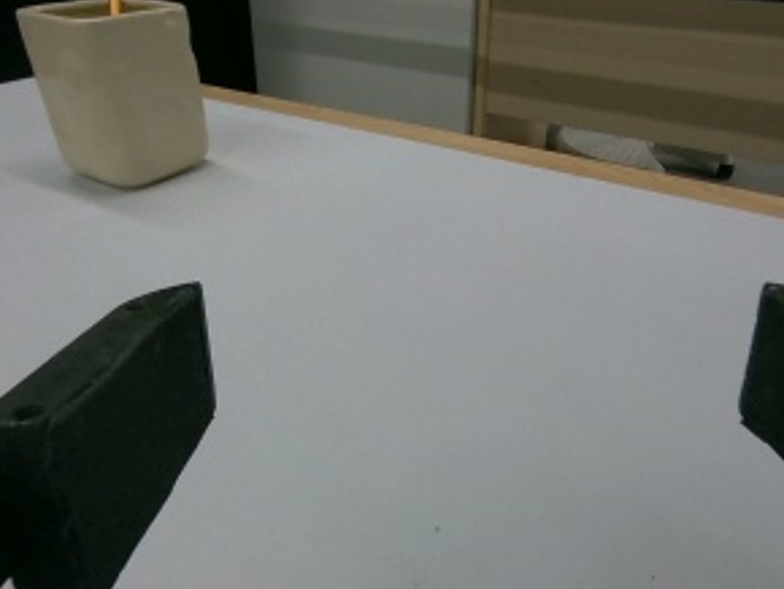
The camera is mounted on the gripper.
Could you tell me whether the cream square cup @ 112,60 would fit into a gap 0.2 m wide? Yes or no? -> Yes
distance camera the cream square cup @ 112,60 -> It's roughly 34.4 cm from the lens.
